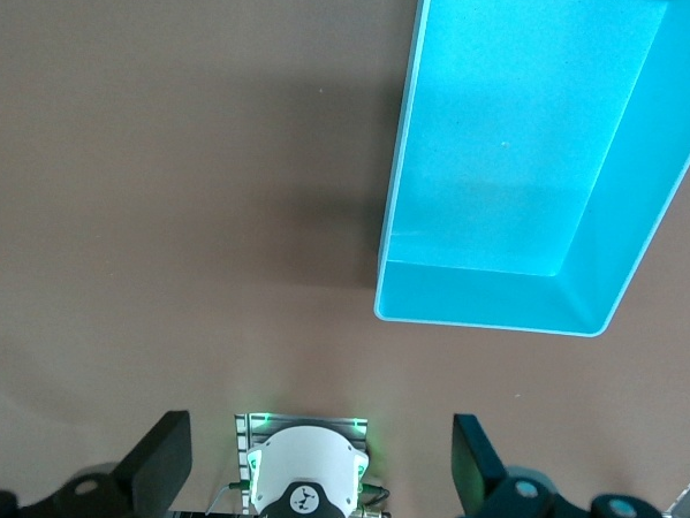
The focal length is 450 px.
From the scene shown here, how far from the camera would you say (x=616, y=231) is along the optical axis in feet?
1.41

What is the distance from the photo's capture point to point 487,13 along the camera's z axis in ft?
1.28

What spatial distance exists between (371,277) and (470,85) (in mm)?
237

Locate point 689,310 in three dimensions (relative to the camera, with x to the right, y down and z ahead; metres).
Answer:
(0.443, 0.066, 0.557)

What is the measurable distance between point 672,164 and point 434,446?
51.9cm

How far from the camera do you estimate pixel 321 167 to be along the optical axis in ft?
1.53

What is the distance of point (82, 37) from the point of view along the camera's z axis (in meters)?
0.41

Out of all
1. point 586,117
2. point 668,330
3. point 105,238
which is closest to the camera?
point 586,117

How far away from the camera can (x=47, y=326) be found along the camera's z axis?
57.7cm

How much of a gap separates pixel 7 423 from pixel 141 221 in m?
0.44

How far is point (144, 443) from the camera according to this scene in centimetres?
12.7

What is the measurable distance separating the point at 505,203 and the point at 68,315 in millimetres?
550

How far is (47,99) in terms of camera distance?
1.425ft

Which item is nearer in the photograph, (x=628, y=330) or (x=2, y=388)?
(x=628, y=330)

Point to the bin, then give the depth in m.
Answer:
(491, 302), 0.477 m

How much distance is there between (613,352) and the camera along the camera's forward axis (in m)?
0.59

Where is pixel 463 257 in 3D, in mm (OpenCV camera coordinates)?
(139, -2, 520)

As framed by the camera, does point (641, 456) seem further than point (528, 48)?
Yes
